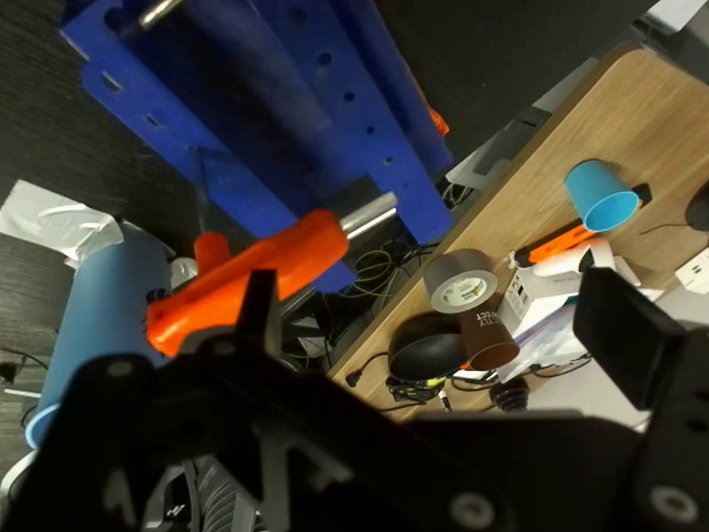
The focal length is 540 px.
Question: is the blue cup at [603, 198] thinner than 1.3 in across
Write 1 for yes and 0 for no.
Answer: 0

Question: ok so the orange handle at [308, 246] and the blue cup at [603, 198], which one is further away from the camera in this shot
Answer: the blue cup

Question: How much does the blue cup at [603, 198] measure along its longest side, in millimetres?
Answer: about 105 mm

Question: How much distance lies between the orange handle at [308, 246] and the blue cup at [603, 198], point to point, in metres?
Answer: about 0.677 m

